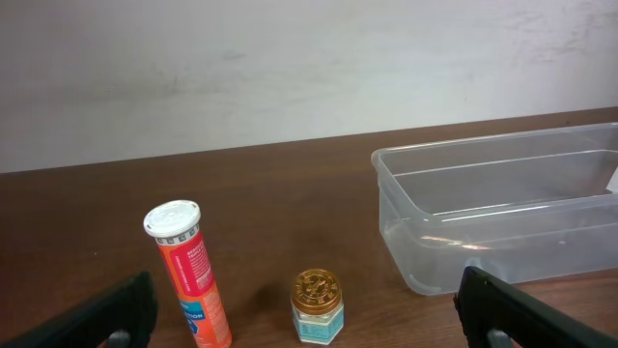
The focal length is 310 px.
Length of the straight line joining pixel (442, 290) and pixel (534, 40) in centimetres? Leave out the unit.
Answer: 57.0
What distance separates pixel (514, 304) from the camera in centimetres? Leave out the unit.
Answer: 7.1
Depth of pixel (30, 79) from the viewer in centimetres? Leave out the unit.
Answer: 52.2
